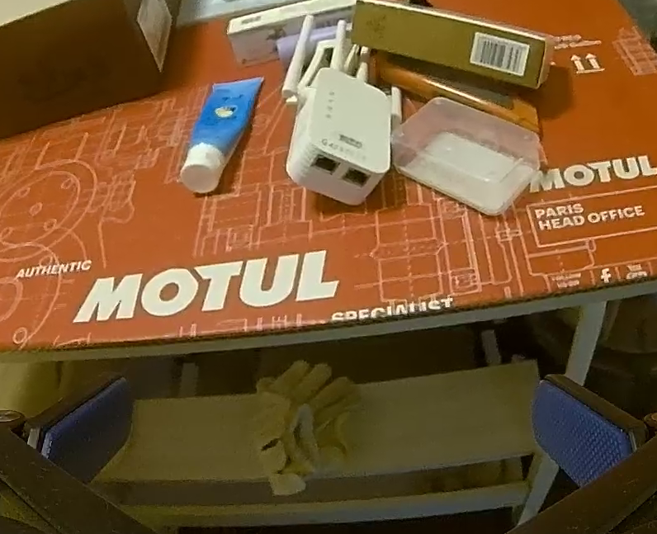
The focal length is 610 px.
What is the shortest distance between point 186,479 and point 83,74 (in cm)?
50.0

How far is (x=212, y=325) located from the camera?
36.5 cm

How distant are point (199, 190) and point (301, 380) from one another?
394mm

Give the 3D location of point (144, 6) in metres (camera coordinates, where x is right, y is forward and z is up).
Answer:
(-0.171, 0.519, 0.240)

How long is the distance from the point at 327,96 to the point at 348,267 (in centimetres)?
11.4

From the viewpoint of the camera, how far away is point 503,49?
0.392 meters

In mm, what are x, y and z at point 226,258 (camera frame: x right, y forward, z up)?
(-66, 396, 5)

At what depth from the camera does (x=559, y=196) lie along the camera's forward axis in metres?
0.368

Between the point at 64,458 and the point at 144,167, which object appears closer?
the point at 64,458

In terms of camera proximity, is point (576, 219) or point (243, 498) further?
point (243, 498)

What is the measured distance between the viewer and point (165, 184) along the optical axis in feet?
1.502

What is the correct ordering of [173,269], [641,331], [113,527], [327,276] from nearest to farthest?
[113,527] → [327,276] → [173,269] → [641,331]

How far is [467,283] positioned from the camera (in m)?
0.345

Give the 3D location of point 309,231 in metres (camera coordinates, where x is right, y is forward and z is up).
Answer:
(-0.012, 0.395, 0.023)

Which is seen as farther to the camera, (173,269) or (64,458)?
(173,269)

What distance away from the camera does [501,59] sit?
15.58 inches

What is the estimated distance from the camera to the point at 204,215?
42.7cm

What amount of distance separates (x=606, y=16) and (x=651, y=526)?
0.537 meters

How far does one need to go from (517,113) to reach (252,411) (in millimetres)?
514

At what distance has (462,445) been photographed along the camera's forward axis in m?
0.692

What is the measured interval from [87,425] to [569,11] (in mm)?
538

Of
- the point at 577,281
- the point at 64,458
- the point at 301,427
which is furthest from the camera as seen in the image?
the point at 301,427

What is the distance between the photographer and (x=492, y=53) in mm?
397
